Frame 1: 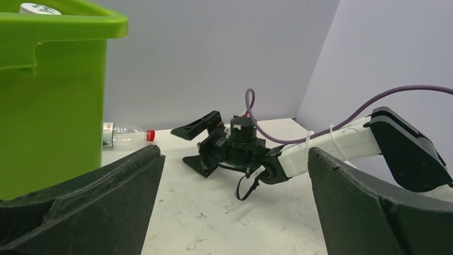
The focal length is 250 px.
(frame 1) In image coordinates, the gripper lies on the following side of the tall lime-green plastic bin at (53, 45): right.
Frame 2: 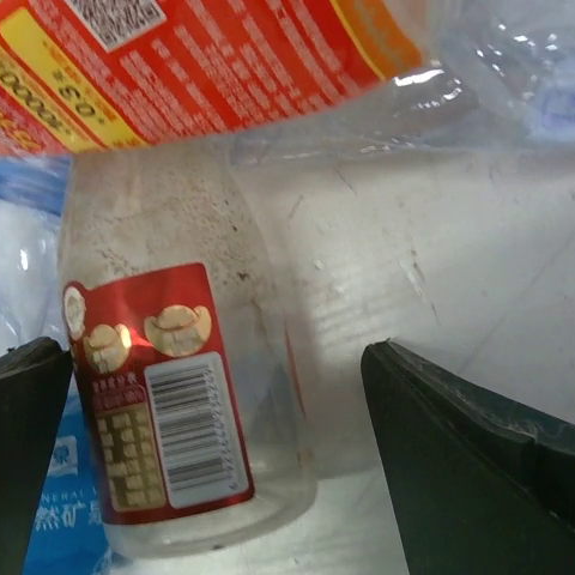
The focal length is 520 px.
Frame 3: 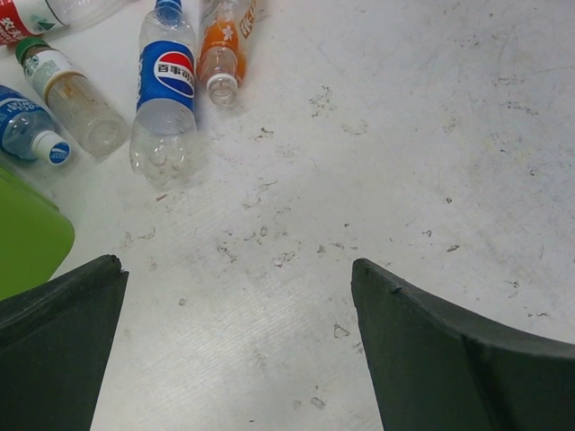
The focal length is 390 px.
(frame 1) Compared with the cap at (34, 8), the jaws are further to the right in the image.
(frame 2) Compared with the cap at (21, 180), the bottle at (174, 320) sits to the right in the photo.
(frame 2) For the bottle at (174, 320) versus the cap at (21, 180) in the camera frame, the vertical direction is down.
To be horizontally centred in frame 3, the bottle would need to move right.
